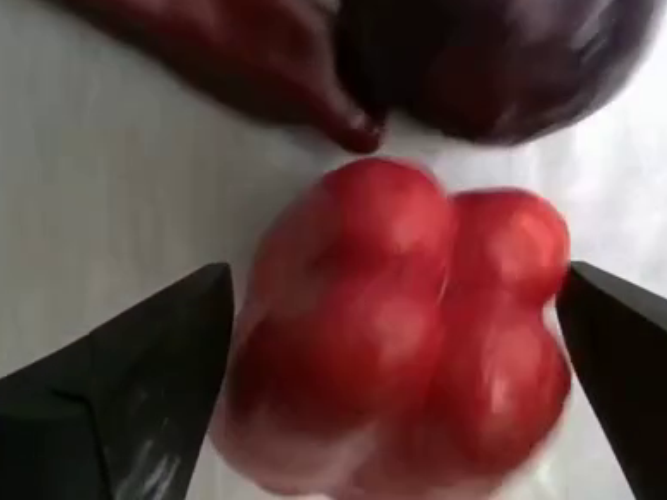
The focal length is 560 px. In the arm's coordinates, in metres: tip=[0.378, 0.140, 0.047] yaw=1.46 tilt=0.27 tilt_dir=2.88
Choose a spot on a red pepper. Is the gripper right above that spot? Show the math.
Red pepper: pixel (396, 390)
Spot straight below the gripper: (396, 287)
Gap right in the image ≈ -0.004 m
Gap up in the image ≈ -0.007 m
Image right, in the arm's axes = (cos(yaw), sin(yaw)) = (cos(1.46), sin(1.46)) = (0.111, 0.994)
Image up, in the arm's axes = (-sin(yaw), cos(yaw)) = (-0.994, 0.111)
Move = gap right × image right + gap up × image up = -0.004 × (0.111, 0.994) + (-0.007) × (-0.994, 0.111) = (0.007, -0.005) m
Target = tip + move = (0.378, 0.140) + (0.007, -0.005) = (0.385, 0.135) m
Distance to move = √(0.007² + (-0.005)²) = 0.009 m
Lined up (within 0.02 m)? 0.009 < 0.02, so yes
